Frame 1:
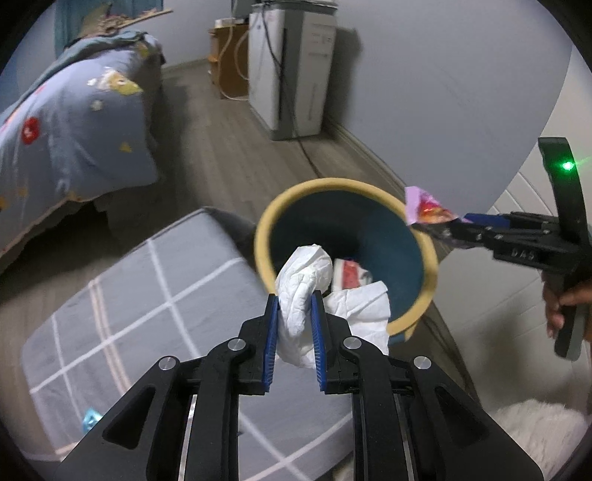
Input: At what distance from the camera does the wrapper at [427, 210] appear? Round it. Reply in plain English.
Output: The camera is 20 centimetres from the wrapper at [427, 210].
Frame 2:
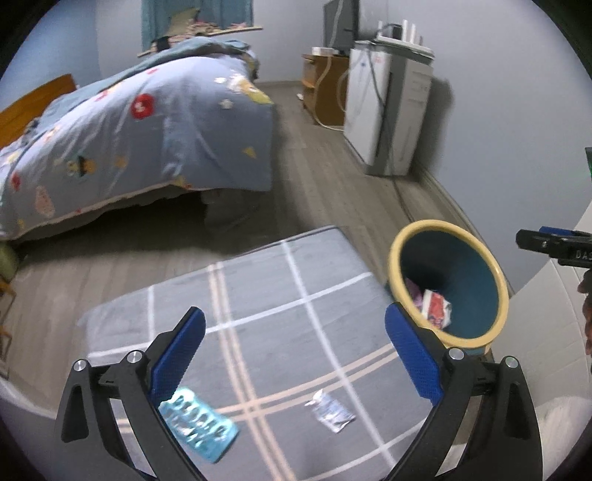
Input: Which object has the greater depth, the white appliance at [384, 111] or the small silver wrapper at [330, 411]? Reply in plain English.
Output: The white appliance is further away.
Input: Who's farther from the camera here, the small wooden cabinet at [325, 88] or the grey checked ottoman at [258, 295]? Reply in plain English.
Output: The farther one is the small wooden cabinet.
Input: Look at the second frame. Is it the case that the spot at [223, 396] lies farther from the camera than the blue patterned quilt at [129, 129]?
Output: Nope.
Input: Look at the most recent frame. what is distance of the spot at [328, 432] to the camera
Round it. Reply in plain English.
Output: I'd say 21 centimetres.
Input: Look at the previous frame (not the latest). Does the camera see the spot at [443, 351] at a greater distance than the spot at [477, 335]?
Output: Yep.
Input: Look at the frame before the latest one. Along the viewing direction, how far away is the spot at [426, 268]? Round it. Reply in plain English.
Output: Roughly 29 centimetres.
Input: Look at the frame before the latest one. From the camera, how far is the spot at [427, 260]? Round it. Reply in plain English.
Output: Close to 30 centimetres.
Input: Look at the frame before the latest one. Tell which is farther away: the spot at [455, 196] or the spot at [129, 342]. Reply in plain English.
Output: The spot at [455, 196], it's more distant.
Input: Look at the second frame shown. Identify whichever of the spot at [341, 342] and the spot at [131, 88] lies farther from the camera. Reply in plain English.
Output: The spot at [131, 88] is further.
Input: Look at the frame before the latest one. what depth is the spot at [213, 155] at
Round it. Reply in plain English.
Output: About 83 centimetres.
